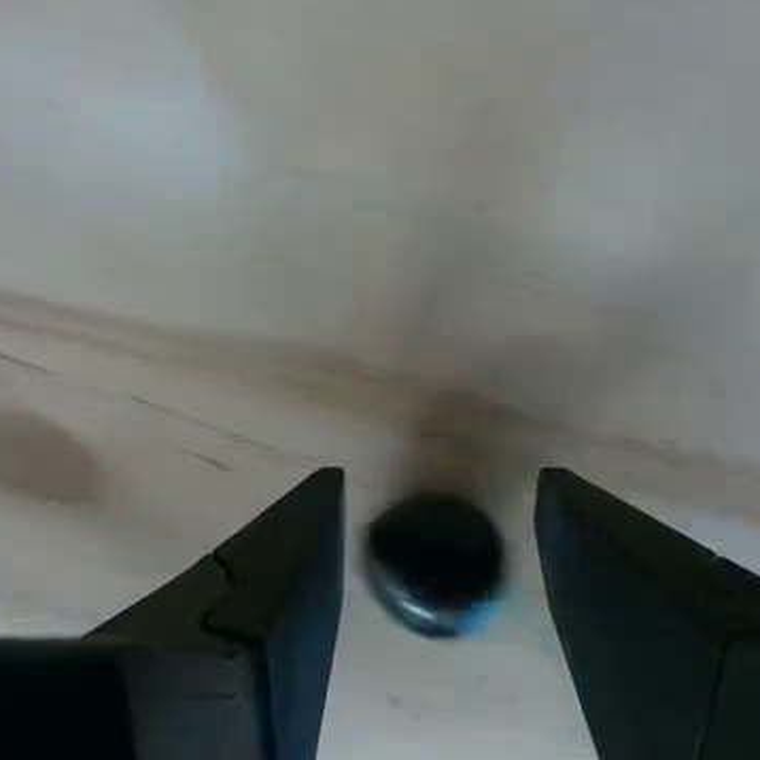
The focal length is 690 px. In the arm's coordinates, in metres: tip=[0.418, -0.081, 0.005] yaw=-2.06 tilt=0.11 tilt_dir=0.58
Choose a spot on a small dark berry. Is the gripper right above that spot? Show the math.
Small dark berry: pixel (436, 559)
Going straight down, the gripper lands at: (456, 467)
Gap right in the picture ~ -0.003 m
Gap up in the picture ~ -0.012 m
Picture right, in the arm's axes = (cos(yaw), sin(yaw)) = (cos(-2.06), sin(-2.06)) = (-0.470, -0.883)
Picture up, in the arm's axes = (-sin(yaw), cos(yaw)) = (0.883, -0.470)
Move = gap right * picture right + gap up * picture up = -0.003 * (-0.470, -0.883) + (-0.012) * (0.883, -0.470) = (-0.009, 0.008) m
Target = tip + move = (0.418, -0.081) + (-0.009, 0.008) = (0.409, -0.073) m
Length of the move = sqrt((-0.009)**2 + 0.008**2) = 0.012 m
Lined up (within 0.02 m)? 0.012 < 0.02, so yes
